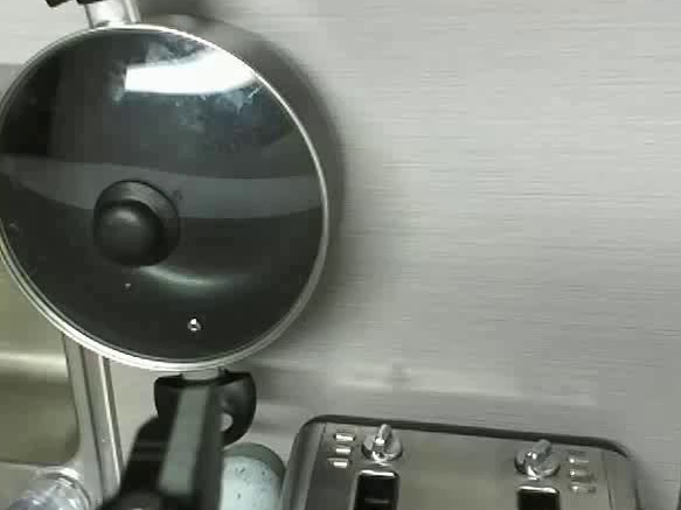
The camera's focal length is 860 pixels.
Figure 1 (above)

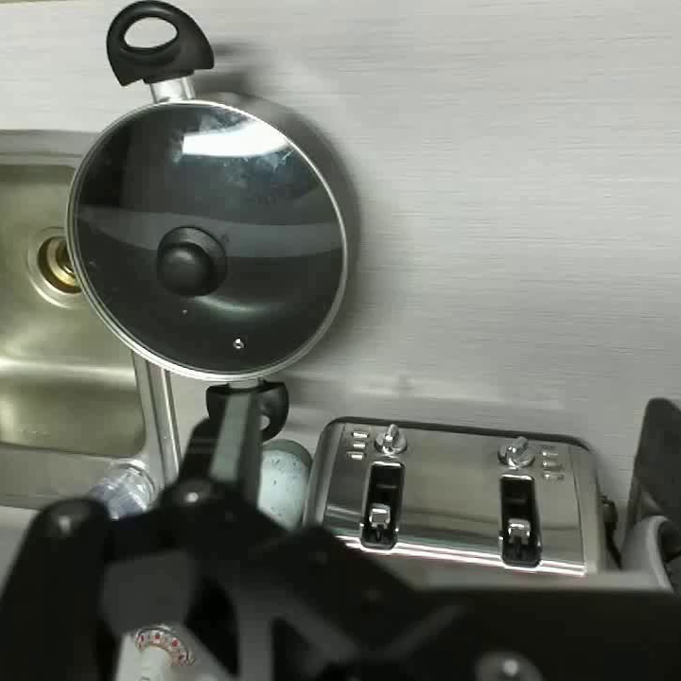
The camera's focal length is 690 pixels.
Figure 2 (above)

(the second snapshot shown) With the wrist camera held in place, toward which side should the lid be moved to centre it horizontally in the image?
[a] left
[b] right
b
